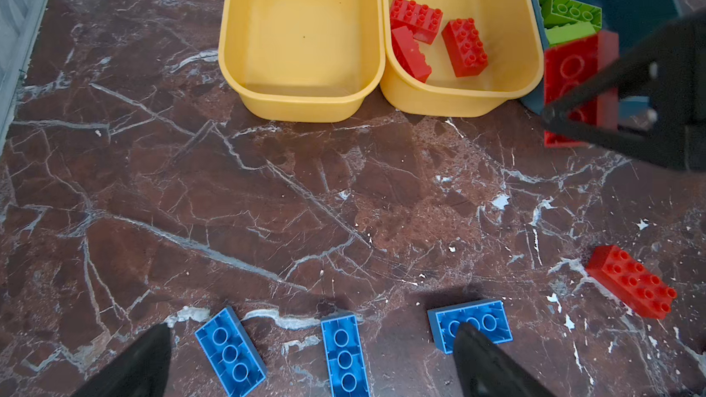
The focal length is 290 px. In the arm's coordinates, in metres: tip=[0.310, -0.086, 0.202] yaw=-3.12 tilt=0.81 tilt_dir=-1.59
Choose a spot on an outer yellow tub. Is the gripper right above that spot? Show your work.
Outer yellow tub: at (303, 32)
Spot straight below the gripper: (300, 306)
Gap right in the picture ≈ 0.000 m
Gap up in the picture ≈ 0.300 m
Picture right, in the arm's axes = (cos(yaw), sin(yaw)) = (cos(-3.12), sin(-3.12)) = (-1.000, -0.022)
Picture up, in the arm's axes = (-sin(yaw), cos(yaw)) = (0.022, -1.000)
Move = gap right · picture right + gap up · picture up = 0.000 · (-1.000, -0.022) + 0.300 · (0.022, -1.000) = (0.007, -0.300) m
Target = tip + move = (0.310, -0.086) + (0.007, -0.300) = (0.317, -0.386) m
Distance to move = √(0.007² + (-0.300)²) = 0.300 m
Lined up (within 0.02 m)? 0.300 ≥ 0.02, so no
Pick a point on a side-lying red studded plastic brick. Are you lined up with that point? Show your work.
Side-lying red studded plastic brick: at (461, 37)
Spot straight below the gripper: (300, 306)
Gap right in the picture ≈ 0.190 m
Gap up in the picture ≈ 0.279 m
Picture right, in the arm's axes = (cos(yaw), sin(yaw)) = (cos(-3.12), sin(-3.12)) = (-1.000, -0.022)
Picture up, in the arm's axes = (-sin(yaw), cos(yaw)) = (0.022, -1.000)
Move = gap right · picture right + gap up · picture up = 0.190 · (-1.000, -0.022) + 0.279 · (0.022, -1.000) = (-0.184, -0.283) m
Target = tip + move = (0.310, -0.086) + (-0.184, -0.283) = (0.126, -0.369) m
Distance to move = √((-0.184)² + (-0.283)²) = 0.338 m
Lined up (within 0.02 m)? 0.338 ≥ 0.02, so no
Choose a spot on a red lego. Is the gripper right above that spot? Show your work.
Red lego: at (640, 288)
Spot straight below the gripper: (300, 306)
Gap right in the picture ≈ 0.329 m
Gap up in the picture ≈ 0.013 m
Picture right, in the arm's axes = (cos(yaw), sin(yaw)) = (cos(-3.12), sin(-3.12)) = (-1.000, -0.022)
Picture up, in the arm's axes = (-sin(yaw), cos(yaw)) = (0.022, -1.000)
Move = gap right · picture right + gap up · picture up = 0.329 · (-1.000, -0.022) + 0.013 · (0.022, -1.000) = (-0.329, -0.020) m
Target = tip + move = (0.310, -0.086) + (-0.329, -0.020) = (-0.019, -0.106) m
Distance to move = √((-0.329)² + (-0.020)²) = 0.330 m
Lined up (within 0.02 m)? 0.330 ≥ 0.02, so no
